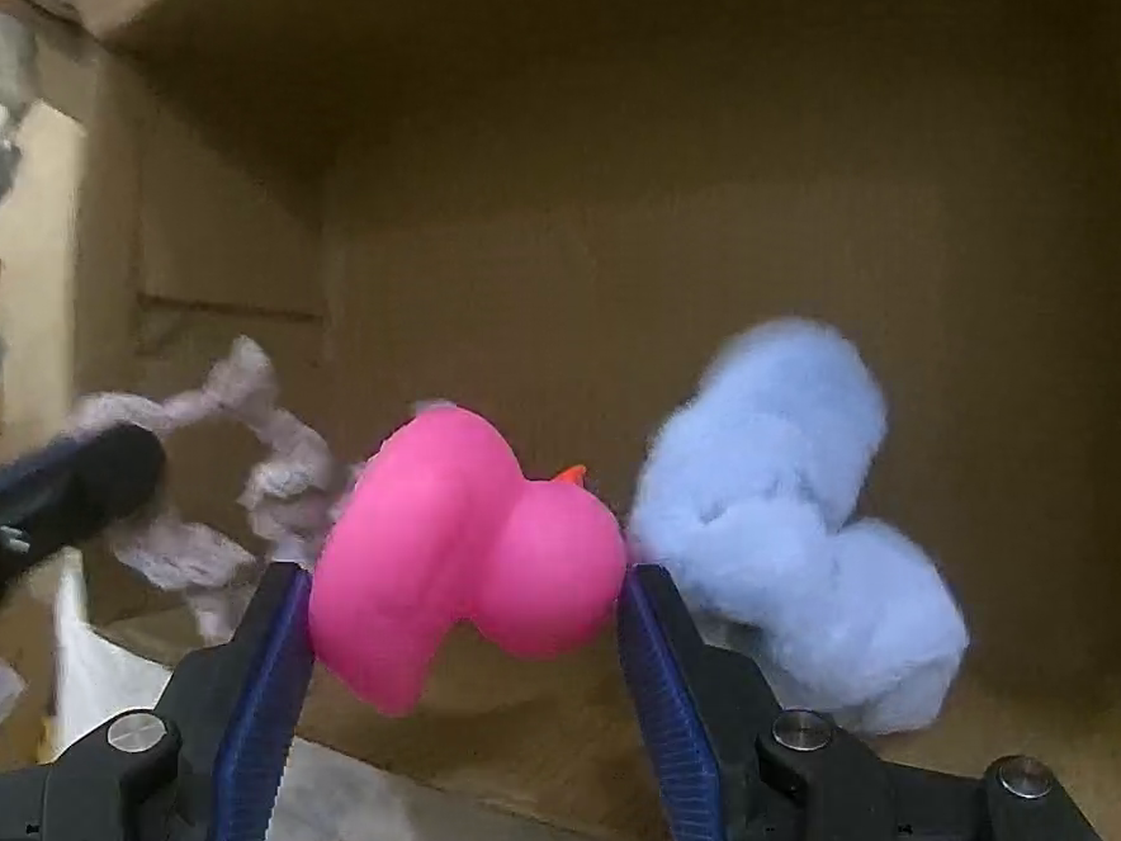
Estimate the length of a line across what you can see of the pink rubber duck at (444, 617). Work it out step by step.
Real span ~ 4.1 cm
Endpoints: (390, 714), (524, 476)
Span in the image = sqrt((524 - 390)**2 + (714 - 476)**2) = 273 px
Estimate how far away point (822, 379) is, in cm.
13.2
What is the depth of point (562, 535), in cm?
11.0
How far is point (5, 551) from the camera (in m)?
0.123
